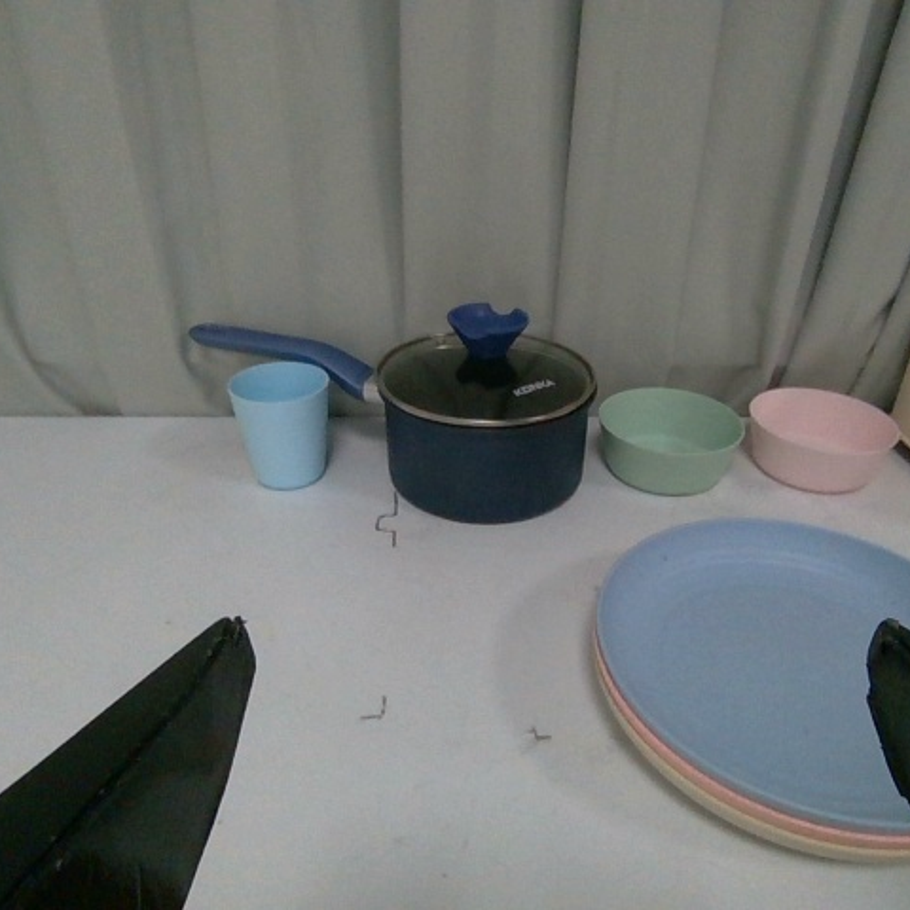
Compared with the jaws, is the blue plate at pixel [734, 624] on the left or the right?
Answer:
Right
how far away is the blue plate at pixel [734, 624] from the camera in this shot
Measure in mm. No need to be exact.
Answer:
460mm
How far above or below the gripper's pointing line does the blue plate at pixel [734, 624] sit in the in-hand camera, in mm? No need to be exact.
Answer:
Down 244mm
